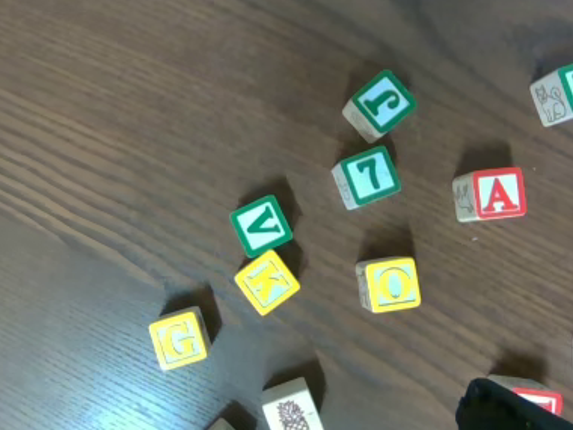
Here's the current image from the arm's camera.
what is distance of the spot at column 18, row 313 to the camera
Answer in inches. Digits only.
12

Compute the depth of the spot at column 192, row 91 in camera coordinates. Answer in inches. Digits only.
13

Give the depth of the spot at column 520, row 172 relative to the camera. Answer in inches. Digits only.
12

Need depth of the spot at column 548, row 293 from the camera. Answer in inches. Digits only.
14

For this image, determine the depth of the spot at column 45, row 38. Answer in inches. Digits only.
13

What's the z-distance of the spot at column 169, row 313 from the camera? Answer in inches. Digits only.
13

How far from the camera would you say the spot at column 510, row 190 is? Answer in inches. Digits only.
12

Length of the straight line joining the spot at column 192, row 91 and the spot at column 510, row 190? Answer in inches. Digits only.
8

